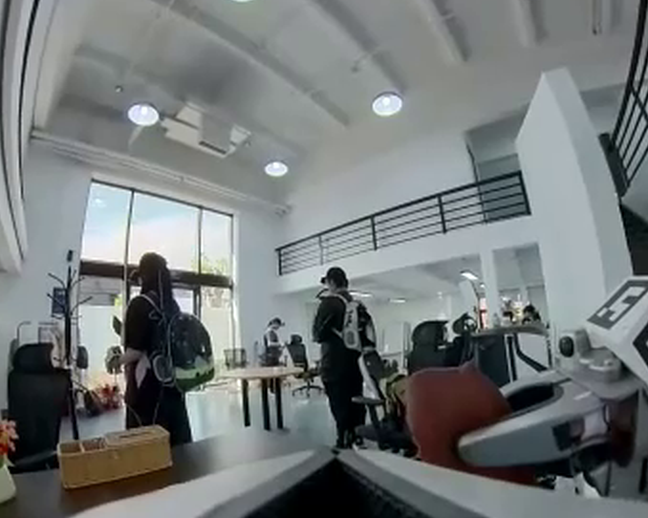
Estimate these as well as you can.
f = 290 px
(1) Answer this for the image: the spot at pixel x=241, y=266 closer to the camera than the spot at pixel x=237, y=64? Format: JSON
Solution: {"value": false}
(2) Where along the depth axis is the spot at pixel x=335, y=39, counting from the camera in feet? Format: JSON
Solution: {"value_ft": 14.9}
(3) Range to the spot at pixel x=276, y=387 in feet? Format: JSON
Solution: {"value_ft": 10.6}
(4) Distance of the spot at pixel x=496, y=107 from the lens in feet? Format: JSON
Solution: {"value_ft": 15.0}
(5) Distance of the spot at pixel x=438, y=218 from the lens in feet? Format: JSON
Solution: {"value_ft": 16.6}
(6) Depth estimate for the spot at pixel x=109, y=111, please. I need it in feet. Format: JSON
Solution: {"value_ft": 16.5}
